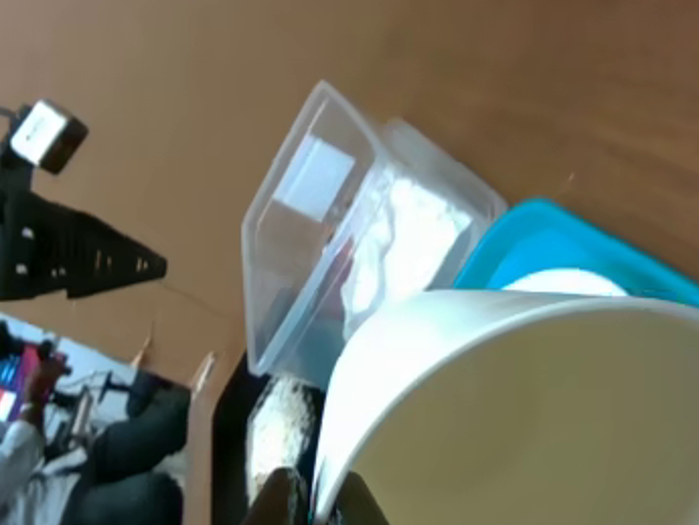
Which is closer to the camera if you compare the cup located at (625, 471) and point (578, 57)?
The cup located at (625, 471) is closer to the camera.
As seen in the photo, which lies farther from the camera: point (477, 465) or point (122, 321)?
Point (122, 321) is further.
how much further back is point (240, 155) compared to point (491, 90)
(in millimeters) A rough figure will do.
Approximately 351 mm.
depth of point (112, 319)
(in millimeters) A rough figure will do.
I'd estimate 921 mm.
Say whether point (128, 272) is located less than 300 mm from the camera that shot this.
no
